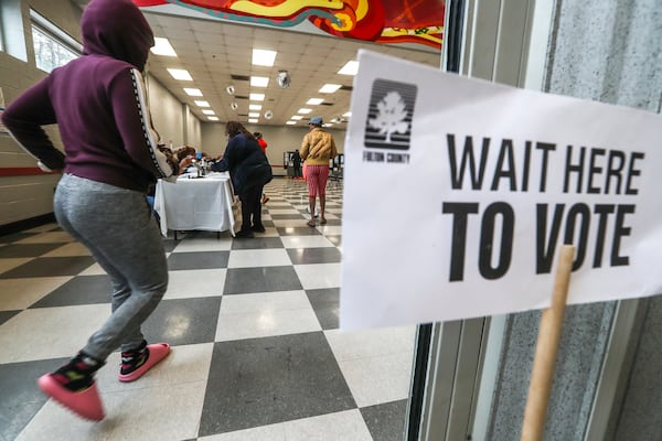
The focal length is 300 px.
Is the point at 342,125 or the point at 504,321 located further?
the point at 342,125

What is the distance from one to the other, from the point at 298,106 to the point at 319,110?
105 centimetres

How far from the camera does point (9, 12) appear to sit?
302 cm

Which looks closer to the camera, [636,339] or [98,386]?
[636,339]

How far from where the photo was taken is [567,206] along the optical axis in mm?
412

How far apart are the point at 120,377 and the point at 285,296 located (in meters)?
0.85

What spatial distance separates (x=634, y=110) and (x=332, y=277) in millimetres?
1774

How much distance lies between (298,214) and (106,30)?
3.68m

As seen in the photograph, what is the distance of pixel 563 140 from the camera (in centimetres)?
40

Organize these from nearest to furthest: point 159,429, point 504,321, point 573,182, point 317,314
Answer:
point 573,182
point 504,321
point 159,429
point 317,314

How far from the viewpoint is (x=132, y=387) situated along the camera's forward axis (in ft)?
3.37

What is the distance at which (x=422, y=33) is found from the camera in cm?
410

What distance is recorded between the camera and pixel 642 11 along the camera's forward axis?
0.48 meters

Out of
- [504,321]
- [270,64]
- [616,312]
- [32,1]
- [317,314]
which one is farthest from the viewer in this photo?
[270,64]

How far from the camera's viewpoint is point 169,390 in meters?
1.01

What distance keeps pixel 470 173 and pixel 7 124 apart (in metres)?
1.20

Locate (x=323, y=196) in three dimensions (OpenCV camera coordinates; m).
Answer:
(-0.09, -0.30, 3.76)

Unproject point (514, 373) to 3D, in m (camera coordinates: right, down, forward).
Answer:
(0.41, 0.34, 0.67)

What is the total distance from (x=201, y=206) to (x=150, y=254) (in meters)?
2.10

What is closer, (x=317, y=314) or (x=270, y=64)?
(x=317, y=314)

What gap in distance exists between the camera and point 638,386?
563mm

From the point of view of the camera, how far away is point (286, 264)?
2.30 meters

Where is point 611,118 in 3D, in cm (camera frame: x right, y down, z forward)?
(39, -14, 42)
